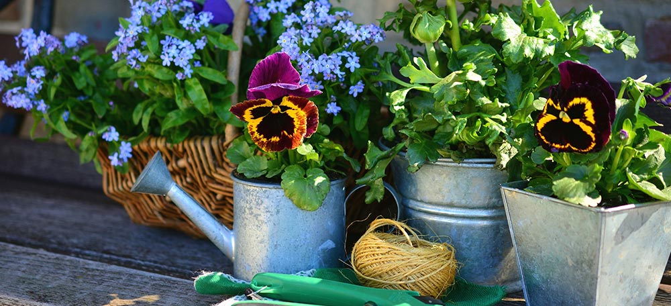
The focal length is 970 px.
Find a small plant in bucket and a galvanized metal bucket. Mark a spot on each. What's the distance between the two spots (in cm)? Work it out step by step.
Small plant in bucket: at (286, 135), depth ≈ 72.5 cm
Galvanized metal bucket: at (462, 214), depth ≈ 76.2 cm
Gap across the image ≈ 14.9 cm
Depth gap = 76.2 − 72.5 = 3.7 cm
Total distance = √(gap across the image² + depth gap²) = √(14.9² + 3.7²) = 15.4 cm
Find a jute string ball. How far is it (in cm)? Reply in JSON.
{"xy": [402, 260], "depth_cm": 72.7}
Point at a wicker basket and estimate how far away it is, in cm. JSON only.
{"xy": [185, 171], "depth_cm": 89.5}
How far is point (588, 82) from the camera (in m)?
0.658
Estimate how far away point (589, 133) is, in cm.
65.1
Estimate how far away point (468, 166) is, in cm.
74.5
